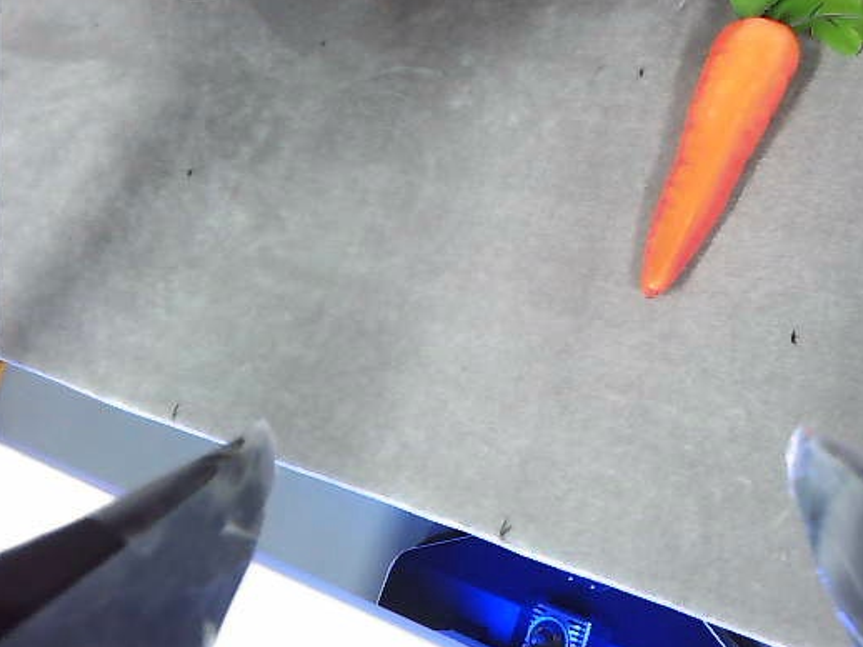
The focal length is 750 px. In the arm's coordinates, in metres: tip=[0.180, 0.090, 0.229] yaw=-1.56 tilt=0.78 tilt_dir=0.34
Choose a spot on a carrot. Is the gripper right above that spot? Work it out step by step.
Carrot: at (720, 140)
Going straight down, the gripper lands at: (686, 534)
Offset right in the image: about 0.030 m
Offset up in the image: about 0.173 m
Image right, in the arm's axes = (cos(yaw), sin(yaw)) = (cos(-1.56), sin(-1.56)) = (0.011, -1.000)
Image up, in the arm's axes = (-sin(yaw), cos(yaw)) = (1.000, 0.011)
Move = offset right * image right + offset up * image up = 0.030 * (0.011, -1.000) + 0.173 * (1.000, 0.011) = (0.173, -0.028) m
Target = tip + move = (0.180, 0.090) + (0.173, -0.028) = (0.353, 0.062) m
Distance to move = sqrt(0.173^2 + (-0.028)^2) = 0.175 m
Lined up (within 0.02 m)? 0.175 >= 0.02, so no
